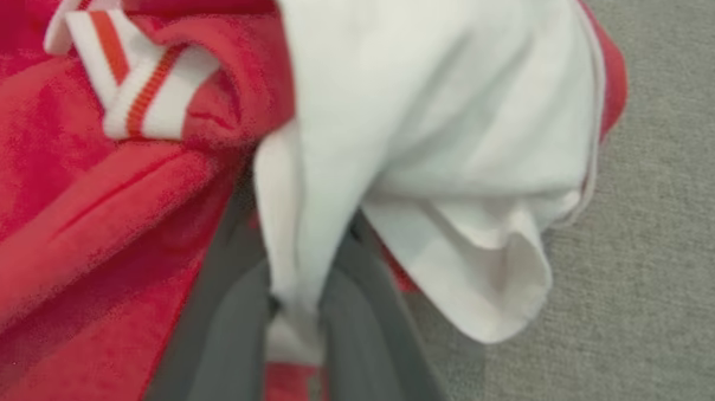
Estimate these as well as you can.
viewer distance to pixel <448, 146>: 10 cm
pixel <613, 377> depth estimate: 16 cm
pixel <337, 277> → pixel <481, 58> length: 4 cm
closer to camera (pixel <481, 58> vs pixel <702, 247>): pixel <481, 58>
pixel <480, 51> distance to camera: 9 cm
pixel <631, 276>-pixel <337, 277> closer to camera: pixel <337, 277>
